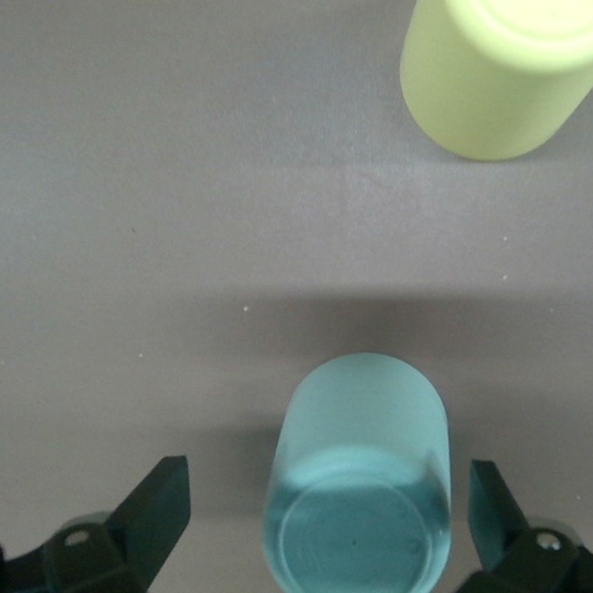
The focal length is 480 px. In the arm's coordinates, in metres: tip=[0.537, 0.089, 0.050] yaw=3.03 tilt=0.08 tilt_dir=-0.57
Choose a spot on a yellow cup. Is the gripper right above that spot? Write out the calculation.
Yellow cup: pixel (498, 71)
Going straight down, the gripper lands at: (333, 472)
Error right in the image ~ 0.050 m
Error up in the image ~ 0.123 m
Image right, in the arm's axes = (cos(yaw), sin(yaw)) = (cos(3.03), sin(3.03)) = (-0.994, 0.111)
Image up, in the arm's axes = (-sin(yaw), cos(yaw)) = (-0.111, -0.994)
Move = error right * image right + error up * image up = 0.050 * (-0.994, 0.111) + 0.123 * (-0.111, -0.994) = (-0.063, -0.117) m
Goal = tip + move = (0.537, 0.089) + (-0.063, -0.117) = (0.474, -0.028) m
Length of the move = sqrt((-0.063)**2 + (-0.117)**2) = 0.133 m
Lined up (within 0.02 m)? 0.133 >= 0.02, so no
